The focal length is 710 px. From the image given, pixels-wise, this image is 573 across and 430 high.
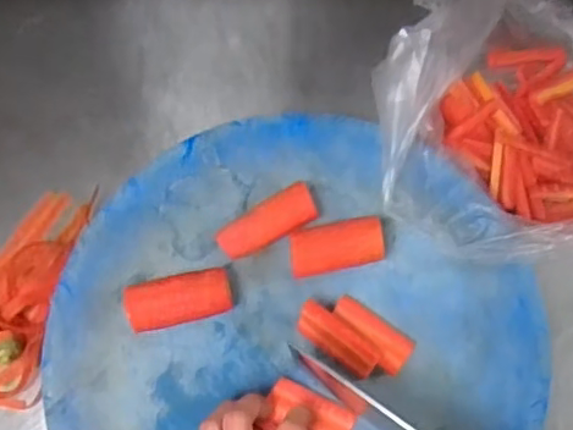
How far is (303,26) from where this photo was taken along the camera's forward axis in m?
0.744

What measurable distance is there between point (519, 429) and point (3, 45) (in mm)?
720

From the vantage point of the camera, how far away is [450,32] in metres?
0.569

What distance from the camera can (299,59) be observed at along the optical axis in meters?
0.734

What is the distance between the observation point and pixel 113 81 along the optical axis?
745 millimetres

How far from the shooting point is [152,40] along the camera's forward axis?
756mm

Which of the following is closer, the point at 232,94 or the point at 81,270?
the point at 81,270

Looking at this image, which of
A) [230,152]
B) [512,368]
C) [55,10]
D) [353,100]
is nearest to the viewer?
[512,368]

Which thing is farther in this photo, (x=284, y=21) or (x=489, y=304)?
(x=284, y=21)

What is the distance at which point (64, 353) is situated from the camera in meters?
0.587

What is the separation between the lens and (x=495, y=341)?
0.566 metres

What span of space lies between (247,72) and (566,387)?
436mm

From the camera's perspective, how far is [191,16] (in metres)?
0.759

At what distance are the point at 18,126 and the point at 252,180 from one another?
0.864 feet

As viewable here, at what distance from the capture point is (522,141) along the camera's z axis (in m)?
0.659

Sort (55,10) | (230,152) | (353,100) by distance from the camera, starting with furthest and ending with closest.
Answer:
(55,10) > (353,100) > (230,152)

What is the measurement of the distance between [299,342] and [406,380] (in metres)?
0.092

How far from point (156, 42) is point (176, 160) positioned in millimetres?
185

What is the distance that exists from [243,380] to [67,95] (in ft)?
1.184

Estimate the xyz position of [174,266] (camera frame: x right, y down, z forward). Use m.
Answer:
(-0.095, 0.045, 0.608)

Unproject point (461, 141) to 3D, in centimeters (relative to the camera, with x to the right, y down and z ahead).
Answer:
(16.5, -7.0, 66.2)

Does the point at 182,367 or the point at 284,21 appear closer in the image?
the point at 182,367

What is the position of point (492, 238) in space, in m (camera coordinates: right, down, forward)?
(0.166, 0.019, 0.557)
